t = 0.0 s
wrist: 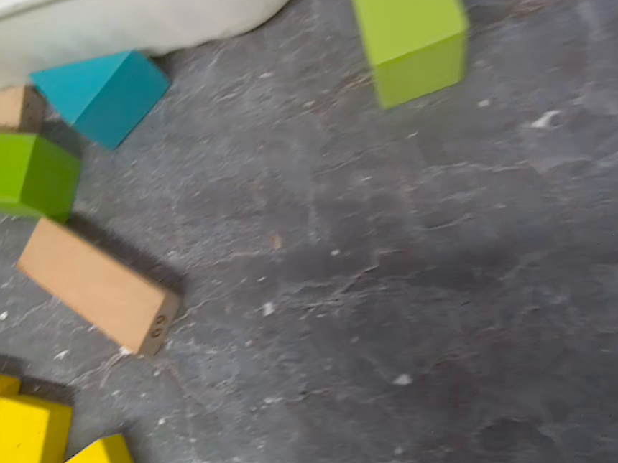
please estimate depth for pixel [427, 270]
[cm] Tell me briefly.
Measured from the camera, pixel [427, 270] is 17.3 centimetres away.
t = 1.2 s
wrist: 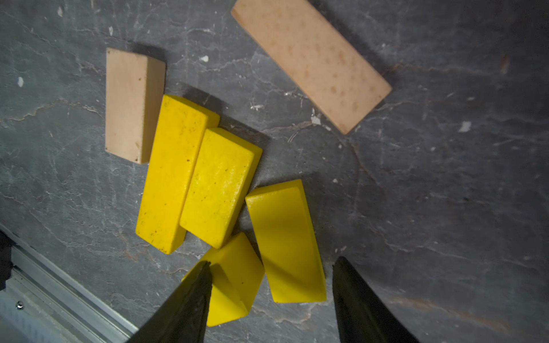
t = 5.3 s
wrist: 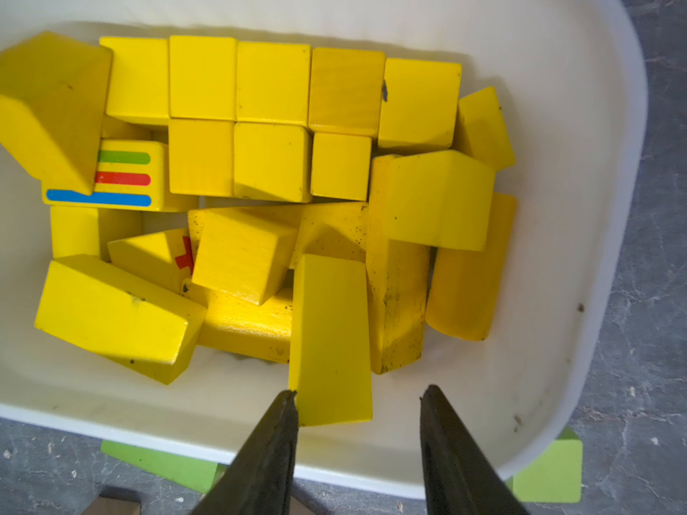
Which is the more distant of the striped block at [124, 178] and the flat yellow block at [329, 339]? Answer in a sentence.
When the striped block at [124, 178] and the flat yellow block at [329, 339] are compared by camera distance, the farther is the striped block.
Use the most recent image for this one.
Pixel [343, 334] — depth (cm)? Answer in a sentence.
Relative to the camera, pixel [343, 334] sits at a depth of 11.2 centimetres.
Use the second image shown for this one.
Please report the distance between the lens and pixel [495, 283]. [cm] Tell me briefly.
The depth of pixel [495, 283] is 9.3 centimetres.
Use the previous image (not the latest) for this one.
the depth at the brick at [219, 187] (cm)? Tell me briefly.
The camera depth at the brick at [219, 187] is 10.7 centimetres.
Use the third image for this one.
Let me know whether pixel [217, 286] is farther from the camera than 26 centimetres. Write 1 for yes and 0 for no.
0
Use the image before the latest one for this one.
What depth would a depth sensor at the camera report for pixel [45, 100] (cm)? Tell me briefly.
The range from the camera to pixel [45, 100] is 15.3 centimetres.
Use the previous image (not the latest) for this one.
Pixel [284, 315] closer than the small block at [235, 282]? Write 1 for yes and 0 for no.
0
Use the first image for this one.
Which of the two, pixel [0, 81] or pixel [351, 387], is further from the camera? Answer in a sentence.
Out of pixel [0, 81] and pixel [351, 387], the one further from the camera is pixel [0, 81].
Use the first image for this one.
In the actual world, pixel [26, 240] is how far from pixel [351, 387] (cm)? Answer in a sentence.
Measured point to point, pixel [26, 240] and pixel [351, 387] are 16.6 centimetres apart.
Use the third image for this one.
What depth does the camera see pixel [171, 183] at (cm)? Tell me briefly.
Pixel [171, 183] sits 13.0 centimetres from the camera.
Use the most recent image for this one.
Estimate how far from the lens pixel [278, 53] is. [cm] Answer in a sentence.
From the look of it, pixel [278, 53] is 12.0 centimetres from the camera.
